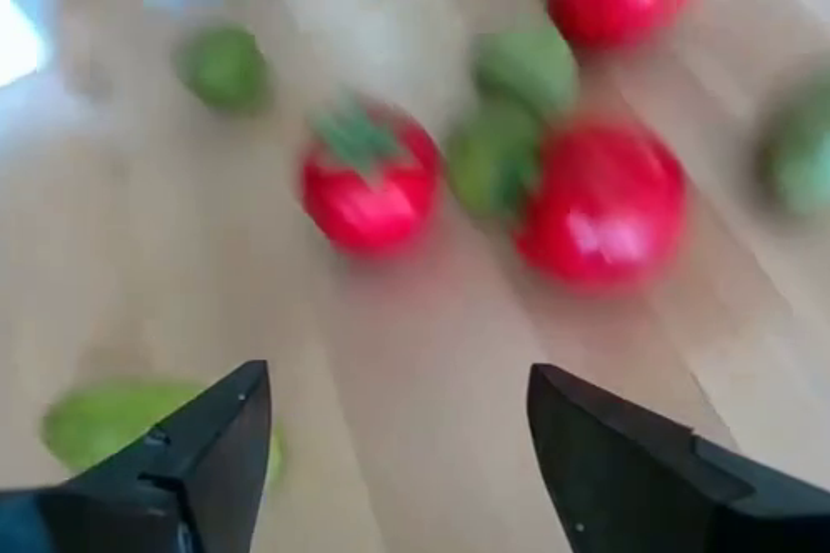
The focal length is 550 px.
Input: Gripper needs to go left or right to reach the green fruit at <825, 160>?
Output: right
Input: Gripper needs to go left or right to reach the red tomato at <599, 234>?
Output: right
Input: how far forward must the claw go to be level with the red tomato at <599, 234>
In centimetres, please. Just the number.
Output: 10.0
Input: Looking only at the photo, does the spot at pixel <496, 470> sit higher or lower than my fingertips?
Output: lower
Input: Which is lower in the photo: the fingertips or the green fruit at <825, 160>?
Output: the fingertips
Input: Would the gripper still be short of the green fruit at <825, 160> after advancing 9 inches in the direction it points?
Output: no
